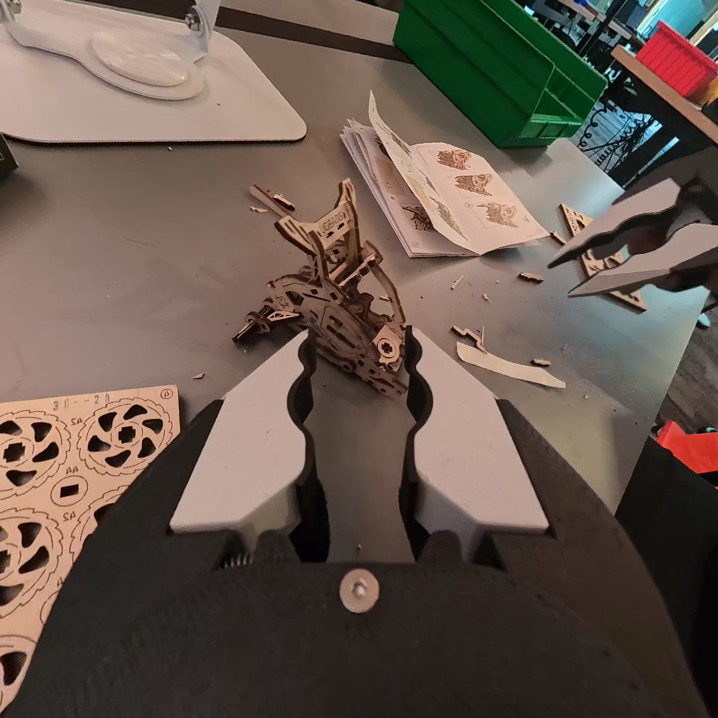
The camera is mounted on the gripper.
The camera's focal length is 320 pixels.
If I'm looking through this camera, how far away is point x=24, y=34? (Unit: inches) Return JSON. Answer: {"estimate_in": 8.8}
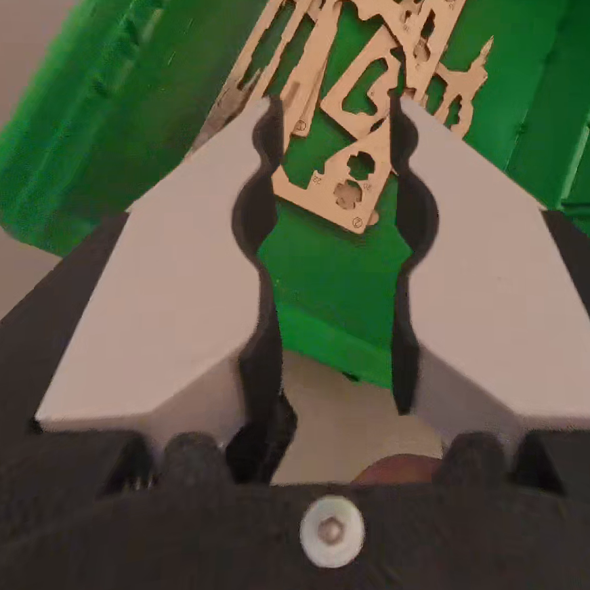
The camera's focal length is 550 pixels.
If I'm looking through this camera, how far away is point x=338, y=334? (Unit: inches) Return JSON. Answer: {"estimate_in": 9.0}
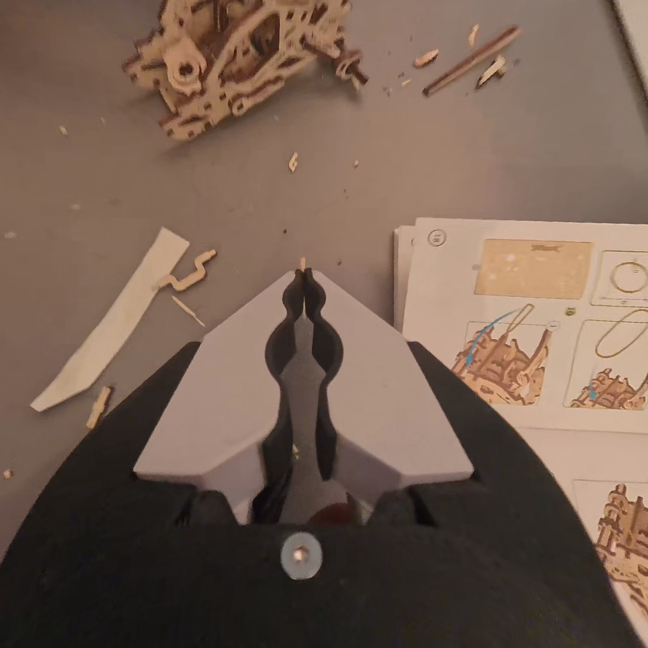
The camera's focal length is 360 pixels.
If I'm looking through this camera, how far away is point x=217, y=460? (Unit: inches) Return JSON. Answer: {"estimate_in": 2.6}
